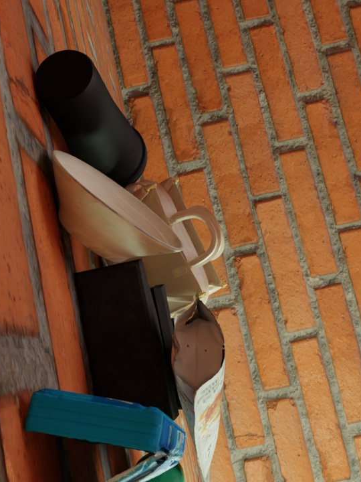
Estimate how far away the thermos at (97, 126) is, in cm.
79.1
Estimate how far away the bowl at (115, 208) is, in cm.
67.8
